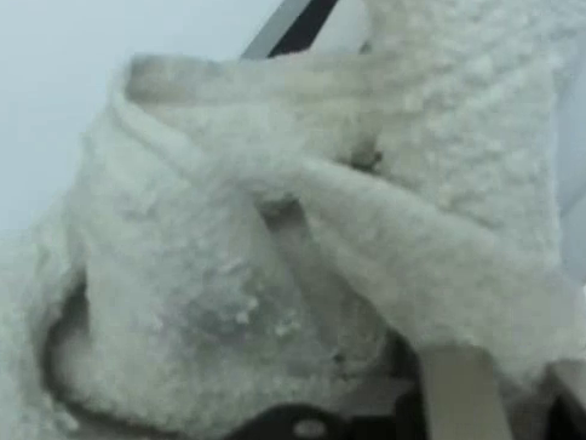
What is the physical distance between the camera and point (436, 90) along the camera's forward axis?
136mm

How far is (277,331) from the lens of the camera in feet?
0.49

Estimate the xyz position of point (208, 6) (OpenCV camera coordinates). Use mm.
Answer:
(-23, -58, 242)

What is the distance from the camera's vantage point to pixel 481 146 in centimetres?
13.6

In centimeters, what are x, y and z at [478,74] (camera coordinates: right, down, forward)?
(2.8, -2.2, 13.5)

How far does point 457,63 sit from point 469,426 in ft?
0.18

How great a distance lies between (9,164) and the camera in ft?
0.90

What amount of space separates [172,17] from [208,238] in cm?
11.9

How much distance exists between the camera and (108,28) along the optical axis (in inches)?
10.11

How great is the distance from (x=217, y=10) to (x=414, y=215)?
126 mm

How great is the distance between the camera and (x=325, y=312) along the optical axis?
0.502ft

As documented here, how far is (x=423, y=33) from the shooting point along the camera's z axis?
0.14 meters

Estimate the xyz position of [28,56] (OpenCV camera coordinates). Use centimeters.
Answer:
(-8.0, -4.9, 27.1)

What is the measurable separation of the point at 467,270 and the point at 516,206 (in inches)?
0.53

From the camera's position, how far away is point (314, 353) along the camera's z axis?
0.502ft

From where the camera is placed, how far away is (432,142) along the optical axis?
137 mm
